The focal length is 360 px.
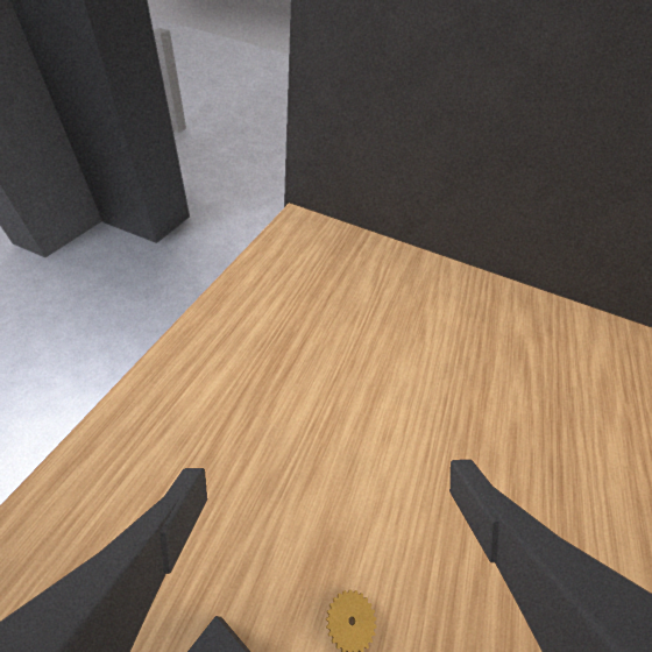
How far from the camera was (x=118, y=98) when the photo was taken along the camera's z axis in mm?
1222

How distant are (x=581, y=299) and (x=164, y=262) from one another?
5.041ft

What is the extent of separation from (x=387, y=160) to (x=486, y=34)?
0.700 ft

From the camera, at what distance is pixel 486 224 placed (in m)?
0.648

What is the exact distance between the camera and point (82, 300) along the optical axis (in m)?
1.407

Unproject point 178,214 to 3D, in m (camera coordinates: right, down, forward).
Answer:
(-0.716, -0.541, 1.737)

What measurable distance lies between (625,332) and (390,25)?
2.112 ft

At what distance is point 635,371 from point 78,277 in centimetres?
179.8

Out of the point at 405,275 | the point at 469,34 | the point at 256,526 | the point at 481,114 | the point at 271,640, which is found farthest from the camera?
the point at 405,275

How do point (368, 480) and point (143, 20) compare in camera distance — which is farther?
point (143, 20)

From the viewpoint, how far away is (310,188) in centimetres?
73.6

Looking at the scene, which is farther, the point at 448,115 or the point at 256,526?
the point at 448,115

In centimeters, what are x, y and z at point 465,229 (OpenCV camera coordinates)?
(26.1, -18.0, 67.0)

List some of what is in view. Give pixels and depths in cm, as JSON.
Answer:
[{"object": "gear", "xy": [341, 625], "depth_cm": 32.9}]

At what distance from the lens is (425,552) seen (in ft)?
1.262

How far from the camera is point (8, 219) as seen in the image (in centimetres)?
141.8

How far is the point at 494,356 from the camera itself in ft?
1.876

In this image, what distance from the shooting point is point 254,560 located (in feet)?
1.187
